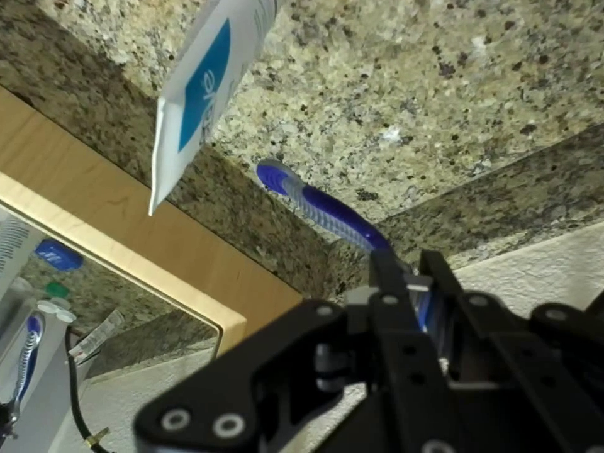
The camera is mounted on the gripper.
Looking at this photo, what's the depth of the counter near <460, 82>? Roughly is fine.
around 0.33 m
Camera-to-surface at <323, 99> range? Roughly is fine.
around 0.37 m
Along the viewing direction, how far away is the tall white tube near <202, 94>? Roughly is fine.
around 0.18 m
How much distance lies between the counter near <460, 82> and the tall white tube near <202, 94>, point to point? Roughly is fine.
around 0.22 m
